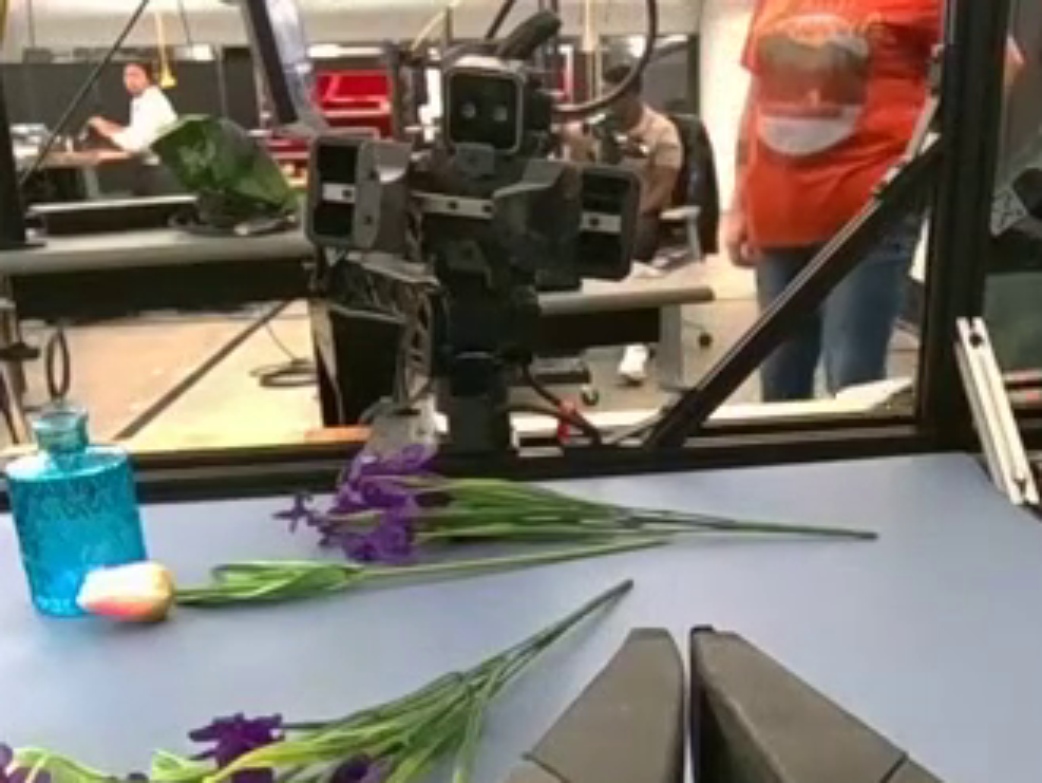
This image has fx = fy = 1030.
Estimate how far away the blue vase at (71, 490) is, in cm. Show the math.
Actual size ≈ 9.5 cm
Endpoints: (57, 403), (85, 572)
Size in the image = √((85 - 57)² + (572 - 403)²) = 171 px
Distance from the camera = focal length · actual size / size in the image = 1030 · 9.5 / 171 = 57.2 cm
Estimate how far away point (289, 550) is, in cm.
64.6
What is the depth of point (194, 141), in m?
1.133
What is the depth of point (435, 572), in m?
0.601
